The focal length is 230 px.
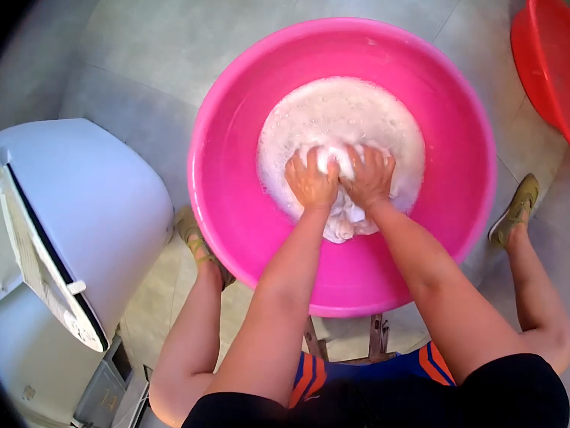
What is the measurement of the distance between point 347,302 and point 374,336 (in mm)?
230

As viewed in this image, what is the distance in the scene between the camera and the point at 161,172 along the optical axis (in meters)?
0.55

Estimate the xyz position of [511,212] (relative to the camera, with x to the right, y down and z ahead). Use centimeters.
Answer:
(61.9, -1.0, 41.0)

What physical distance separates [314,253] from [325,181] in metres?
0.14

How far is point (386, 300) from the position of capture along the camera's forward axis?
0.38m

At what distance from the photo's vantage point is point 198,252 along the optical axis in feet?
1.81

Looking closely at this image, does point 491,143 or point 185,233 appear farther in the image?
point 185,233

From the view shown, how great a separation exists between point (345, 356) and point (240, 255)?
0.64 metres

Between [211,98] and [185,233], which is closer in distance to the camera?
[211,98]

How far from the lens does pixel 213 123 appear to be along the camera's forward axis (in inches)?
11.58

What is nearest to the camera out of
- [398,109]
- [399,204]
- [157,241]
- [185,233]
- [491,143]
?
[491,143]

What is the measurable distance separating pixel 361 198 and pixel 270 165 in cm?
20.1

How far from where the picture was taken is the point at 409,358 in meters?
0.36

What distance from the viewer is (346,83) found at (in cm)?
38.5

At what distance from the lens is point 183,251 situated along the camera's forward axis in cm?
65.3

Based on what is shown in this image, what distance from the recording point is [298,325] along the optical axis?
266mm

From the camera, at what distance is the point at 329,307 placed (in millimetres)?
392

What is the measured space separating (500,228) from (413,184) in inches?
13.07

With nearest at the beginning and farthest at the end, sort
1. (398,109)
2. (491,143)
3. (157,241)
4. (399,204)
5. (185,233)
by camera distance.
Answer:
(491,143)
(398,109)
(399,204)
(157,241)
(185,233)

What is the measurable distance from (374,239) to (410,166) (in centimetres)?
18.7

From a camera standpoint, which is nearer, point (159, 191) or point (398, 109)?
point (398, 109)

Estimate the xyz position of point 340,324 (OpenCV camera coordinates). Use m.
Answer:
(0.185, 0.385, 0.722)

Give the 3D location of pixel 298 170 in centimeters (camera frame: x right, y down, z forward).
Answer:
(2.5, -8.4, 44.0)
